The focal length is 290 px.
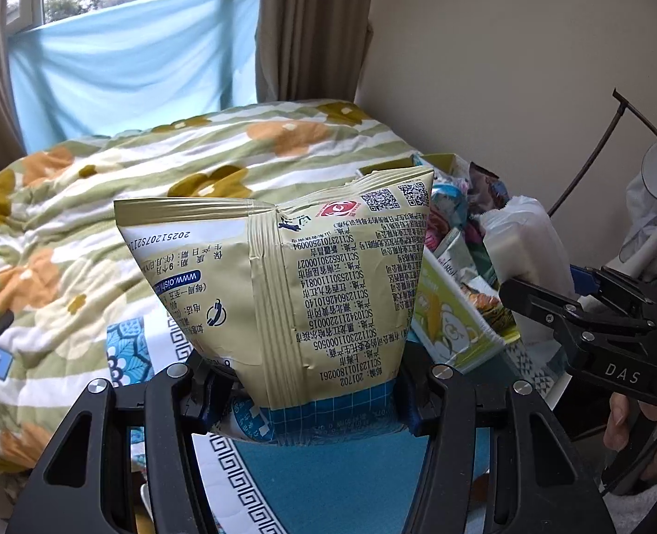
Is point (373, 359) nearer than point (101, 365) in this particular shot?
Yes

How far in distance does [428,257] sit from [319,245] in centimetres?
25.4

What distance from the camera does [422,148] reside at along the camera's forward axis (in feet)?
3.65

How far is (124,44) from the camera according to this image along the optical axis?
2.235 feet

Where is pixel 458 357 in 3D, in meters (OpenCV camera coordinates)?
(0.155, 0.108, 0.303)

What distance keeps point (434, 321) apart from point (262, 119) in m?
0.99

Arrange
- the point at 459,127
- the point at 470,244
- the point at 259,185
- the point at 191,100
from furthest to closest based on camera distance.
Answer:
1. the point at 191,100
2. the point at 459,127
3. the point at 259,185
4. the point at 470,244

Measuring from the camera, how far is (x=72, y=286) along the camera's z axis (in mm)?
484

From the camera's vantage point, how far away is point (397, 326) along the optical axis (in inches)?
3.05

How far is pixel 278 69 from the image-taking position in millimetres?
1055

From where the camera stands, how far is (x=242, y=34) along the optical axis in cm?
95.8

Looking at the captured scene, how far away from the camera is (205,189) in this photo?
714 millimetres

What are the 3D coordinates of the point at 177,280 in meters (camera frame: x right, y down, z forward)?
(-0.042, 0.004, 0.073)

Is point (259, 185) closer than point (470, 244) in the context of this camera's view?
No

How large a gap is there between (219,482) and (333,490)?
12.6 centimetres

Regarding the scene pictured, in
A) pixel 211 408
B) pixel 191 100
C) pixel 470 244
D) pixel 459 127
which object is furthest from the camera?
pixel 191 100

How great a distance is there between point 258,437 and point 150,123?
142.1 centimetres

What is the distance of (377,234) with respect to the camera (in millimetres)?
77

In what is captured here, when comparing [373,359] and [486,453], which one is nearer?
[373,359]

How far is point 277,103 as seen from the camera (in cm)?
112.6

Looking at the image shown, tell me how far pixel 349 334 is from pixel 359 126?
1.17 metres

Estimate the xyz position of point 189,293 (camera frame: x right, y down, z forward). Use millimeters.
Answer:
(-38, 8, 73)

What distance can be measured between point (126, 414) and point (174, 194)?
30.30 inches
